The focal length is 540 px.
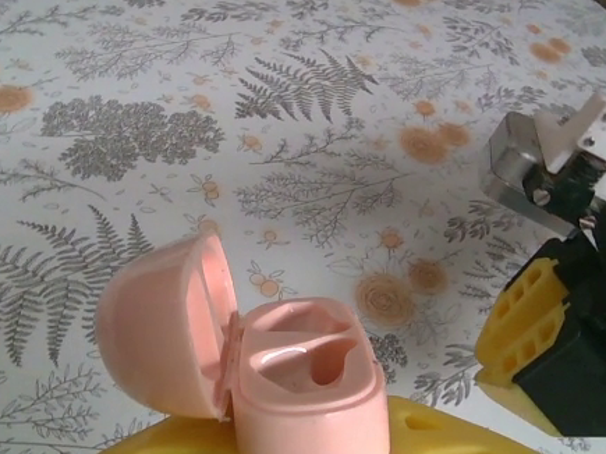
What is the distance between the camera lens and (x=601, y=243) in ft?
0.72

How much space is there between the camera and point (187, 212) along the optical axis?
37.2cm

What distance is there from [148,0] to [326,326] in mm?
517

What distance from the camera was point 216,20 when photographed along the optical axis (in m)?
0.53

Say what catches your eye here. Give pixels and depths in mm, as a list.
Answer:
- open case (307,400): 63 mm

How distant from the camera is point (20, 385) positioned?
0.28m

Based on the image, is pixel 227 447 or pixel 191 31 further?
pixel 191 31

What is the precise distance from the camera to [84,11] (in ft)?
1.60

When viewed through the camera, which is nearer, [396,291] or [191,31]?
[396,291]

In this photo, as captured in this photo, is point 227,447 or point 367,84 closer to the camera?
point 227,447

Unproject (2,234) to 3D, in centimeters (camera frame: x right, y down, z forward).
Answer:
(-18.3, 0.5, 32.8)

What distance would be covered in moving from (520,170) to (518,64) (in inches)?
19.16

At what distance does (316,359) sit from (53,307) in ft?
0.89

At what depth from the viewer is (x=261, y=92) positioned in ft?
1.55

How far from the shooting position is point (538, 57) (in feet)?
2.08

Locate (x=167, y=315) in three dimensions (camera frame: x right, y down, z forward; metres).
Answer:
(-0.016, 0.010, 0.064)

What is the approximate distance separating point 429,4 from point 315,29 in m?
0.18

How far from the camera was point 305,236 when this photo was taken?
0.38 meters
